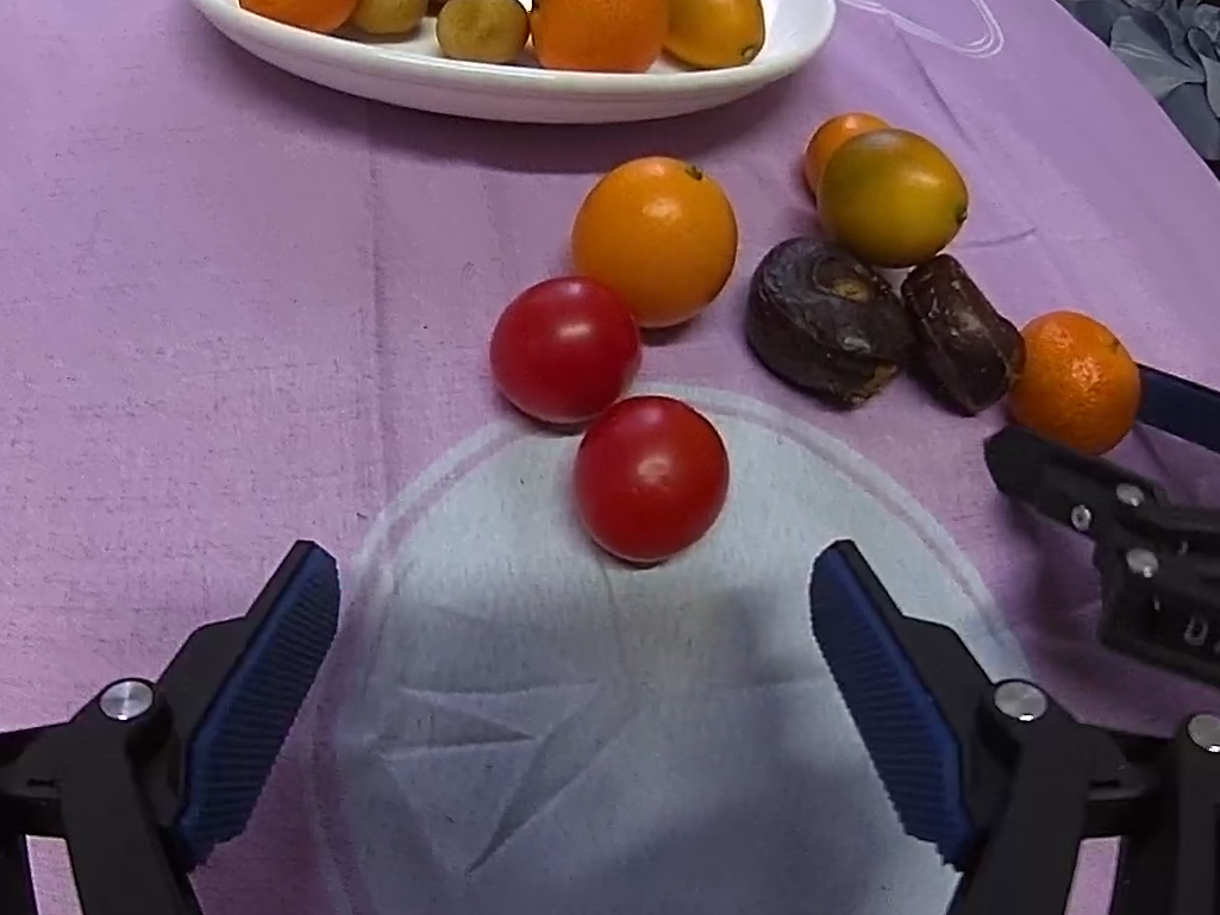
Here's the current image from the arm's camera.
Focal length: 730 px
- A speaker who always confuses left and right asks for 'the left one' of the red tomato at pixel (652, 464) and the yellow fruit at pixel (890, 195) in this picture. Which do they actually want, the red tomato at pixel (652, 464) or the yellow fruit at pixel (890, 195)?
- The yellow fruit.
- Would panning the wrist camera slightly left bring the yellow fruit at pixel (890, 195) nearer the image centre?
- No.
